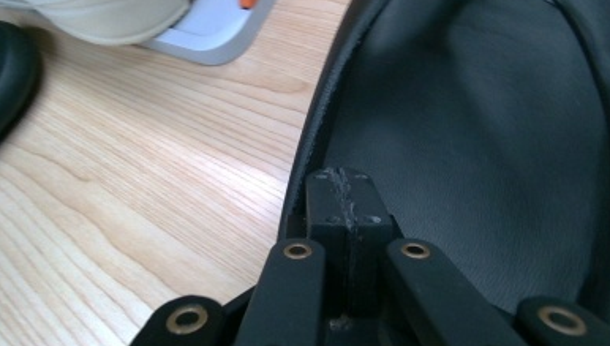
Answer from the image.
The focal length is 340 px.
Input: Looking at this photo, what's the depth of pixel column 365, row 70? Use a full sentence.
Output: From the lens, pixel column 365, row 70 is about 16.5 centimeters away.
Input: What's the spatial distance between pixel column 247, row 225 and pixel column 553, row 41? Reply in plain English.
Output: Straight-line distance, pixel column 247, row 225 to pixel column 553, row 41: 14.4 centimeters.
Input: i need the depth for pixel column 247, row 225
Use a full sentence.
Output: The estimated depth of pixel column 247, row 225 from the camera is 15.4 centimeters.
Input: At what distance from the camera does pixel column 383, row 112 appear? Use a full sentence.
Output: Pixel column 383, row 112 has a depth from the camera of 16.1 centimeters.
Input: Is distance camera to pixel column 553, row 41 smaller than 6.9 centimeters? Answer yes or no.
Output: No
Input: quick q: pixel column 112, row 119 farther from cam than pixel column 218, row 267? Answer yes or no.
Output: Yes
